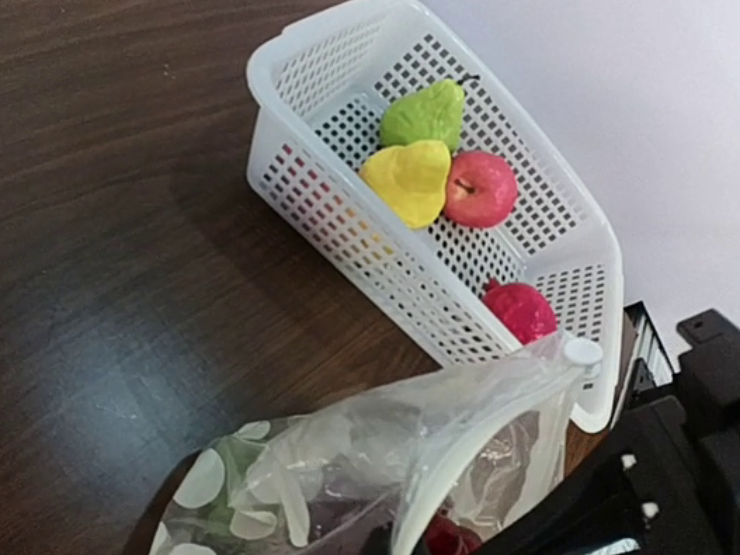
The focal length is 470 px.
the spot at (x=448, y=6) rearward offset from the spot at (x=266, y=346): 37.4 centimetres.
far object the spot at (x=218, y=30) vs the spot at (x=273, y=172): The spot at (x=218, y=30).
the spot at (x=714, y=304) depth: 63.3 centimetres.
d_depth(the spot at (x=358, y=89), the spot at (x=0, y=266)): 23.3 centimetres.
